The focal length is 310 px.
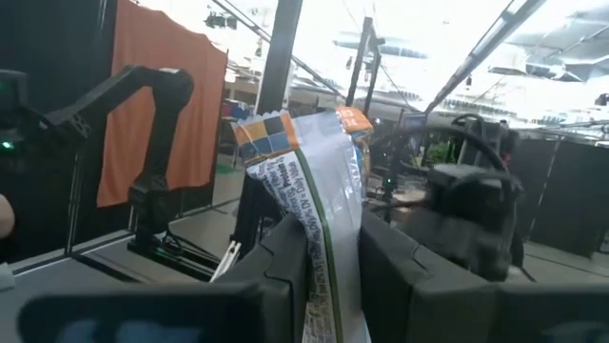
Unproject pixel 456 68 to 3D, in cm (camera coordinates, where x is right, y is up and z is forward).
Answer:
(219.2, 148.4, 438.0)

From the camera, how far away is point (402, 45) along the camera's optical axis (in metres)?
4.404

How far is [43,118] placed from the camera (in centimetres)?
45.4

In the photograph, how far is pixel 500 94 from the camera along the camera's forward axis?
4.620 metres

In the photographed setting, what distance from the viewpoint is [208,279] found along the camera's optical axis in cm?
62.4

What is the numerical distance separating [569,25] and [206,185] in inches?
195.89

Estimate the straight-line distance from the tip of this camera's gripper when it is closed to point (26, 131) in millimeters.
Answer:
531

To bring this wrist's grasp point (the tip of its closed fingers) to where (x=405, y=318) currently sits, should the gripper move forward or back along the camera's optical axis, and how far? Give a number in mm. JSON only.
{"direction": "back", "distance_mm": 44}

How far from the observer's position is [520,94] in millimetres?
4594

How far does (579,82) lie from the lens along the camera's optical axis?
446.9cm

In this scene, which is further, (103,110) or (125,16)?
(125,16)

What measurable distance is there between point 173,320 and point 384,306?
58 millimetres

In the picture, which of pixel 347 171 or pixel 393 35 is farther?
pixel 393 35

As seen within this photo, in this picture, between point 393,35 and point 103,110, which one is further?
point 393,35

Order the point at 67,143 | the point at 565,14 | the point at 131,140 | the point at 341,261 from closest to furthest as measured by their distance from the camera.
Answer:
the point at 341,261, the point at 67,143, the point at 131,140, the point at 565,14

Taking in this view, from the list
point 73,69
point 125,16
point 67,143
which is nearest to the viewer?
point 67,143

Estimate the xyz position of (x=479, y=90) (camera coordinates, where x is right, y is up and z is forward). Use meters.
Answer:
(2.666, 1.223, 4.632)

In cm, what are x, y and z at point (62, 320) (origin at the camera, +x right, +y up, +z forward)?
(-2.7, -1.7, 3.5)

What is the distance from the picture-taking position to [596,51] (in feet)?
13.727

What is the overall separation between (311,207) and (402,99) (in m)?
4.910

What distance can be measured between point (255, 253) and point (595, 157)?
5444 mm

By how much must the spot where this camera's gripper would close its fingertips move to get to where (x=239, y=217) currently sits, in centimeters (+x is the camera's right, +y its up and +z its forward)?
(-13.2, -6.9, 47.2)

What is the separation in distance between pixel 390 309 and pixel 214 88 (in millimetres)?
2750

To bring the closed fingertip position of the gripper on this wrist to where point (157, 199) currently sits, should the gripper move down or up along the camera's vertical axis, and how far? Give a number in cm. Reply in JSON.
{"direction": "down", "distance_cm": 4.2}

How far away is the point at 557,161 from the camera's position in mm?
4153

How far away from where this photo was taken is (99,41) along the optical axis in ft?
4.807

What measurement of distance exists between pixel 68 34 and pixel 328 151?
5.689ft
